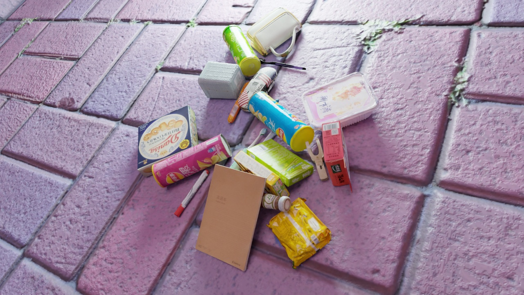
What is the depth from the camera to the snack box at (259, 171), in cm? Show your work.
Edges: (236, 154), (288, 195)
Actual span across the line of sight ≈ 16.1 cm
Span in pixels = √((288 − 236)² + (195 − 154)²) = 66 px
Focal length ≈ 380 px
Depth = focal length × actual span / span in pixels = 380 × 16.1 / 66 = 92.7 cm
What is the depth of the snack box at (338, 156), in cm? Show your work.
Edges: (330, 122), (339, 186)
Actual span across the line of sight ≈ 14.5 cm
Span in pixels = √((339 − 330)² + (186 − 122)²) = 65 px
Depth = focal length × actual span / span in pixels = 380 × 14.5 / 65 = 84.8 cm
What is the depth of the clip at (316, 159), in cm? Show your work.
Edges: (315, 139), (328, 178)
Actual span across the line of sight ≈ 10.0 cm
Span in pixels = √((328 − 315)² + (178 − 139)²) = 41 px
Depth = focal length × actual span / span in pixels = 380 × 10.0 / 41 = 92.7 cm
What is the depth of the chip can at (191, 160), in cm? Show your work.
Edges: (154, 177), (228, 144)
Actual span across the line of sight ≈ 22.2 cm
Span in pixels = √((228 − 154)² + (177 − 144)²) = 81 px
Depth = focal length × actual span / span in pixels = 380 × 22.2 / 81 = 104.1 cm
